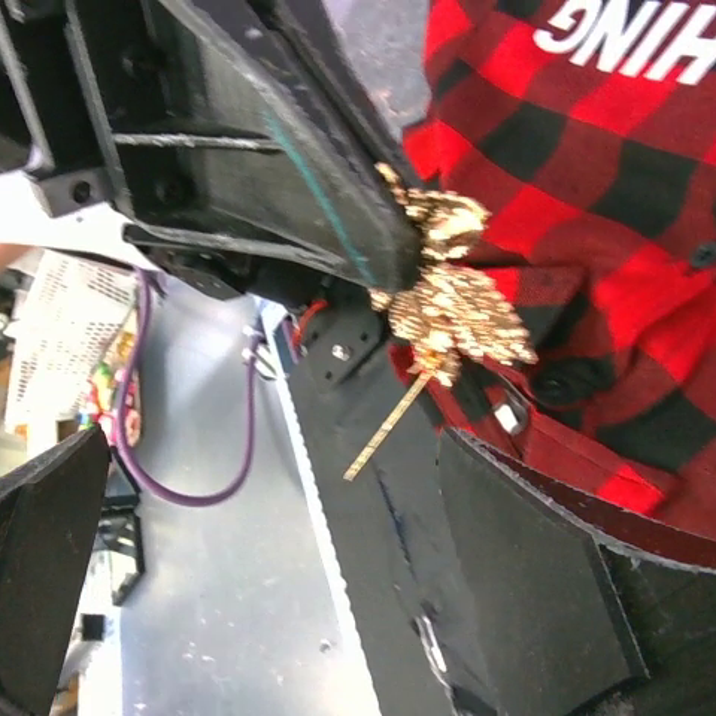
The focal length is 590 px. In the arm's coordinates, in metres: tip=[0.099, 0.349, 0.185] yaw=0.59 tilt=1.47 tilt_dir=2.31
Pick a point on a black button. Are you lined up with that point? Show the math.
Black button: at (706, 254)
Where the gripper would land if it went straight down: (607, 526)
Offset right in the picture ≈ 0.068 m
Offset up in the picture ≈ 0.091 m
Picture right, in the arm's axes = (cos(yaw), sin(yaw)) = (cos(0.59), sin(0.59)) = (0.831, 0.556)
Picture up, in the arm's axes = (-sin(yaw), cos(yaw)) = (-0.556, 0.831)
Move = offset right · picture right + offset up · picture up = 0.068 · (0.831, 0.556) + 0.091 · (-0.556, 0.831) = (0.006, 0.113) m
New position = tip + move = (0.099, 0.349) + (0.006, 0.113) = (0.105, 0.462) m
Length of the move = √(0.006² + 0.113²) = 0.113 m
Lined up (within 0.02 m)? 0.113 ≥ 0.02, so no
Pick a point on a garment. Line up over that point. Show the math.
Garment: at (597, 120)
Where the gripper would land if it went straight down: (607, 526)
Offset right in the picture ≈ 0.054 m
Offset up in the picture ≈ 0.179 m
Picture right, in the arm's axes = (cos(yaw), sin(yaw)) = (cos(0.59), sin(0.59)) = (0.831, 0.556)
Picture up, in the arm's axes = (-sin(yaw), cos(yaw)) = (-0.556, 0.831)
Move = offset right · picture right + offset up · picture up = 0.054 · (0.831, 0.556) + 0.179 · (-0.556, 0.831) = (-0.055, 0.179) m
New position = tip + move = (0.099, 0.349) + (-0.055, 0.179) = (0.044, 0.528) m
Length of the move = √((-0.055)² + 0.179²) = 0.187 m
Lined up before moving (within 0.02 m)? 0.187 ≥ 0.02, so no
